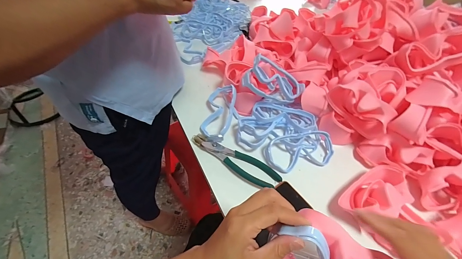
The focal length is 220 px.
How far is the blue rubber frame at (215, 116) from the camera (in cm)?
50.8
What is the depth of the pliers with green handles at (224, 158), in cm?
45.7
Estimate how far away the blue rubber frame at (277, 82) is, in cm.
53.2
